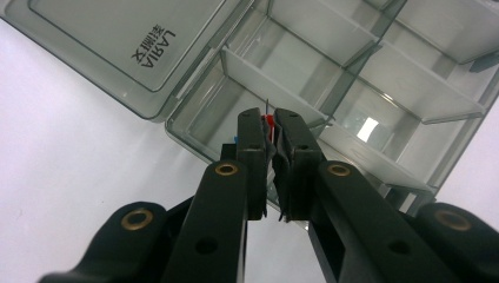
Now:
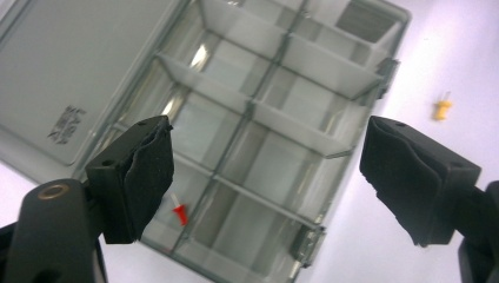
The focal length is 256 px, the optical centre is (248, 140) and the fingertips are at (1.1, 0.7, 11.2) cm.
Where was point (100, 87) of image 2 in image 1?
[191, 10]
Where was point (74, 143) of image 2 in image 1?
[162, 67]
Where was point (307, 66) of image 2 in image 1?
[416, 21]
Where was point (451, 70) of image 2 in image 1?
out of view
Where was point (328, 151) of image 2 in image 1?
[435, 114]
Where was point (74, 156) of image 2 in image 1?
[162, 81]
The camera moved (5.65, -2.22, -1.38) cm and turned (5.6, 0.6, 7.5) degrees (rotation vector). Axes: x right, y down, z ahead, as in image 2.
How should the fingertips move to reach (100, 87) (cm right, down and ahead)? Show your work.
Same point in image 1: (191, 10)
Lens distortion: small
With the camera's turn undone = (191, 10) rotated by (-5.6, -0.6, -7.5) degrees = (176, 48)
Parallax in x = 176 − 100 = 76 px
Pixels from centre = 176 − 248 = -72 px
Depth = (focal length × move right − pixels from centre × move ahead) / parallax = (256 × 5.65 − (-72) × (-1.38)) / 76 = (1446.4 − 99.36) / 76 = 1347.04 / 76 = 17.7 cm
Right of the camera = (x − centre x) × depth / focal length = (100 − 248) × 17.7 / 256 = -10.2 cm
Down from the camera = (y − centre y) × depth / focal length = (87 − 140) × 17.7 / 256 = -3.7 cm
Offset = (right, down, depth) − fingertips = (-10.2, -3.7, 17.7) − (1.1, 0.7, 11.2) = (-11.3, -4.4, 6.5) cm
Would closing now pinch that exact spot? no
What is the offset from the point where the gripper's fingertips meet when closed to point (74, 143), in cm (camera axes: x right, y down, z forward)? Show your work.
Same point in image 1: (162, 67)
Lens distortion: small
With the camera's turn undone = (162, 67) rotated by (-5.6, -0.6, -7.5) degrees = (154, 105)
Parallax in x = 154 − 74 = 80 px
Pixels from centre = 154 − 248 = -94 px
Depth = (focal length × move right − pixels from centre × move ahead) / parallax = (256 × 5.65 − (-94) × (-1.38)) / 80 = (1446.4 − 129.72) / 80 = 1316.68 / 80 = 16.5 cm
Right of the camera = (x − centre x) × depth / focal length = (74 − 248) × 16.5 / 256 = -11.2 cm
Down from the camera = (y − centre y) × depth / focal length = (143 − 140) × 16.5 / 256 = 0.2 cm
Offset = (right, down, depth) − fingertips = (-11.2, 0.2, 16.5) − (1.1, 0.7, 11.2) = (-12.3, -0.5, 5.3) cm
Would closing now pinch that exact spot? no
